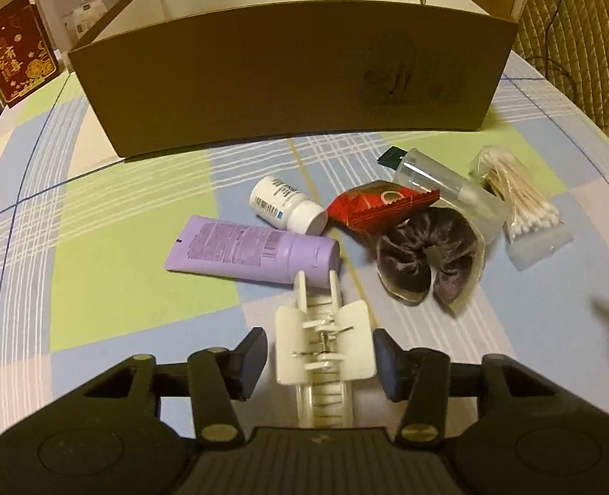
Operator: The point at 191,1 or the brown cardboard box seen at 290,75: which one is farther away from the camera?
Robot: the point at 191,1
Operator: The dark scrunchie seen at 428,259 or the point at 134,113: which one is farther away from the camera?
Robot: the point at 134,113
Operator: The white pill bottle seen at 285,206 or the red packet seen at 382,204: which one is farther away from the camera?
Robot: the white pill bottle
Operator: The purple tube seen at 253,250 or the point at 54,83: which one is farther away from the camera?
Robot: the point at 54,83
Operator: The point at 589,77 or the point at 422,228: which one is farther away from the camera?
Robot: the point at 589,77
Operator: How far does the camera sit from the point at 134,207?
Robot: roughly 249 mm
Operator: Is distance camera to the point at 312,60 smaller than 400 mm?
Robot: yes
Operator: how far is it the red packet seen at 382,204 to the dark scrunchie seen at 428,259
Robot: roughly 41 mm
